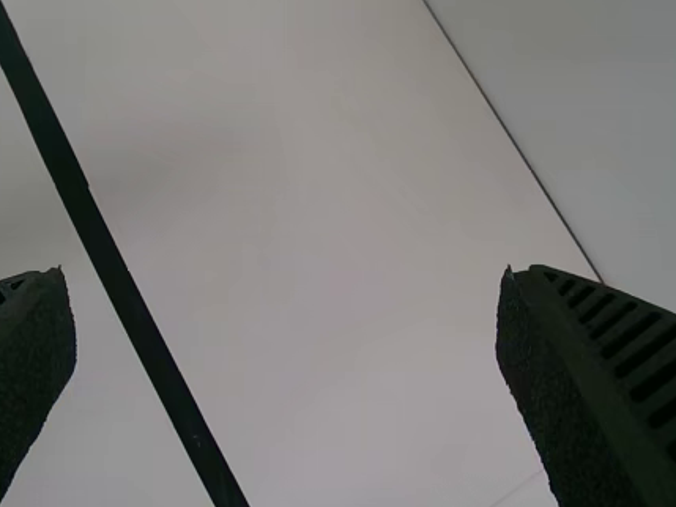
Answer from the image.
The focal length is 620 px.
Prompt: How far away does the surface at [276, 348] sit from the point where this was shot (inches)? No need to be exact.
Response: 16 inches

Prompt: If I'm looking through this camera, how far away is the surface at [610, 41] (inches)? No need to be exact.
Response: 15 inches

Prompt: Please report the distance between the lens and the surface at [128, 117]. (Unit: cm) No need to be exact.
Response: 43 centimeters

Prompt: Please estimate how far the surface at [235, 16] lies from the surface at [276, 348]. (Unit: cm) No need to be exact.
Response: 25 centimeters

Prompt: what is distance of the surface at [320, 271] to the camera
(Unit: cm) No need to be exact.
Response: 43 centimeters

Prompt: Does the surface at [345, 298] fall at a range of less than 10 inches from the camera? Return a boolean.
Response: False

